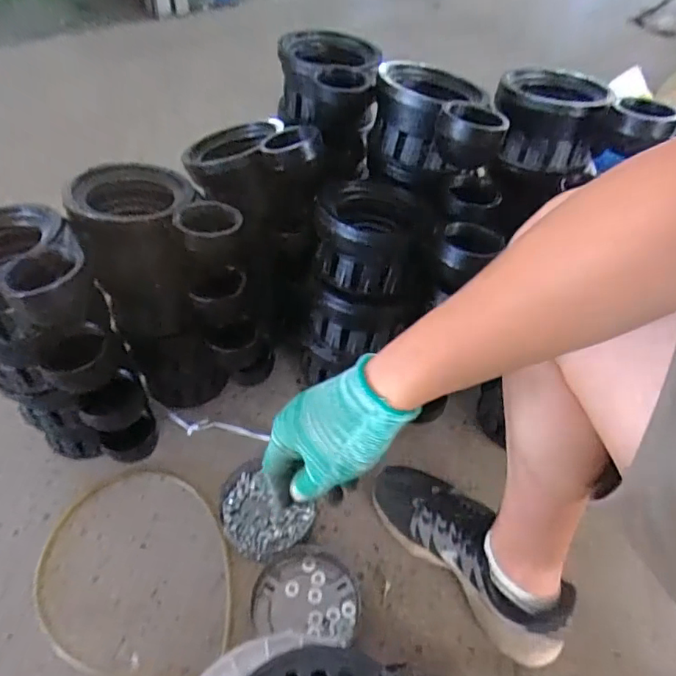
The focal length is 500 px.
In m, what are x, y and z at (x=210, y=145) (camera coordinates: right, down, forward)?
(-0.184, -0.279, 0.725)

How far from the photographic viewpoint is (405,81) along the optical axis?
68.0cm

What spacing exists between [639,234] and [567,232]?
3.8 cm

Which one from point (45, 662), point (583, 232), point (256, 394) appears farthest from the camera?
point (256, 394)

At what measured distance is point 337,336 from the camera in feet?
2.13

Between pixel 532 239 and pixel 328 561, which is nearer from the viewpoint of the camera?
pixel 532 239

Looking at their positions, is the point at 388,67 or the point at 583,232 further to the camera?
the point at 388,67

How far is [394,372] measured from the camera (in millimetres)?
336

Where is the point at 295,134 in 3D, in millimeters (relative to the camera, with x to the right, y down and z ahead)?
(-56, -263, 648)

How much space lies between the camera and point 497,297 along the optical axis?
31.7 cm

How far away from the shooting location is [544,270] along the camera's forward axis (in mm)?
307

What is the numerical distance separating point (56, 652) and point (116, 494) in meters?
0.19

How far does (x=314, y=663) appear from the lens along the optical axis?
0.33m

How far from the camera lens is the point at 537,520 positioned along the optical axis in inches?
20.59

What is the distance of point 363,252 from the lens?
1.920 feet

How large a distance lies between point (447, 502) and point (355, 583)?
160mm

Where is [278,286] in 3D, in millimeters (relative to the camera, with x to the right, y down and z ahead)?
(-87, -76, 731)

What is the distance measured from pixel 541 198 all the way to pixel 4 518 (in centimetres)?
84.3

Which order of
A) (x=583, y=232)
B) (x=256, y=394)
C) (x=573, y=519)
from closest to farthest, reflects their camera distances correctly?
(x=583, y=232)
(x=573, y=519)
(x=256, y=394)

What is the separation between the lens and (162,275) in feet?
1.99

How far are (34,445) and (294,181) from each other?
553 mm

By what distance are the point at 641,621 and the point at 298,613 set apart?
0.43 m
